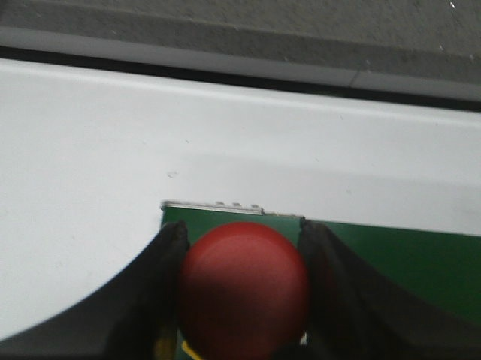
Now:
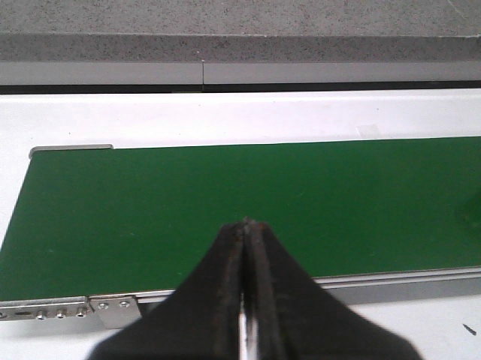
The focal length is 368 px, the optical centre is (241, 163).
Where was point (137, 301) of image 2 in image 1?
out of view
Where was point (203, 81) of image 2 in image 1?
[349, 84]
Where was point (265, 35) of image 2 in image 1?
[471, 55]
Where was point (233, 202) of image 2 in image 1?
hidden
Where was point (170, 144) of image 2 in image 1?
[307, 177]
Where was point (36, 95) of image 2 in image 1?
[145, 78]
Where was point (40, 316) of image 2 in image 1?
out of view
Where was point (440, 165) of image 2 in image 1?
out of view
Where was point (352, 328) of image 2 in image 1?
on the gripper
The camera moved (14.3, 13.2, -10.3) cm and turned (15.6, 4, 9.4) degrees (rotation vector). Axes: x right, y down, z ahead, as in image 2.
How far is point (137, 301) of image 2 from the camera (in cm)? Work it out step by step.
Match in image 1: out of view, so can't triangulate
Depth ~ 28.9 cm
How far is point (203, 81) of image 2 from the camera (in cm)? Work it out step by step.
Match in image 1: (349, 84)
Lens distortion: small
Corrected for the turn = (349, 84) rotated by (-15.6, -4, -9.4) degrees = (314, 172)
Shift in x = 314 - 203 = 111 px
Pixels from centre = 314 - 241 = 73 px
Depth = (focal length * move right - pixels from centre * move ahead) / shift = (368 * 14.3 - 73 * (-10.3)) / 111 = (5262.4 - (-751.9)) / 111 = 6014.3 / 111 = 54.2 cm
